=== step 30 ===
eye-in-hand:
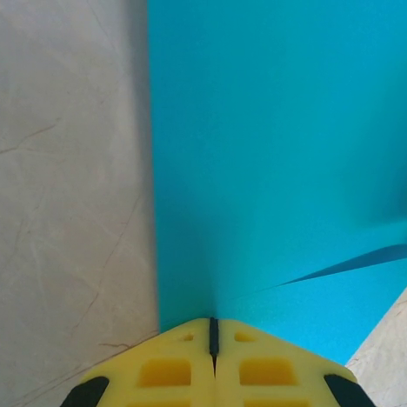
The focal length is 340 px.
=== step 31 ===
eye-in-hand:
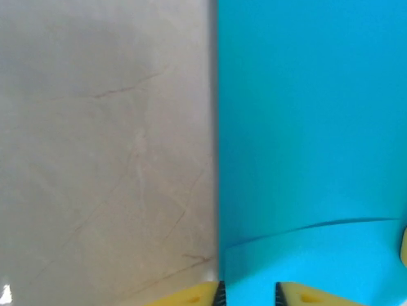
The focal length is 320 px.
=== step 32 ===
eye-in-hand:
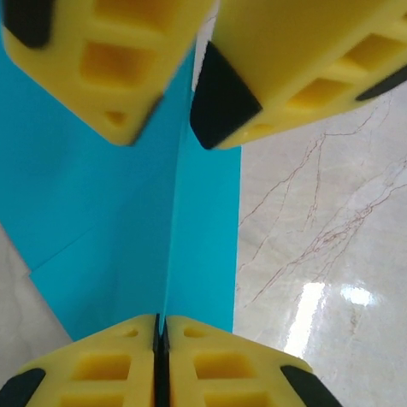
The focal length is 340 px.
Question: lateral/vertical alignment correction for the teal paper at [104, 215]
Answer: left 0.8 inches / up 0.6 inches

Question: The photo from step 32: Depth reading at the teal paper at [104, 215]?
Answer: 4.8 inches

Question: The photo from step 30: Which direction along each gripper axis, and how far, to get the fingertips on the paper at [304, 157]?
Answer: right 0.9 inches / up 1.8 inches / forward 0.8 inches

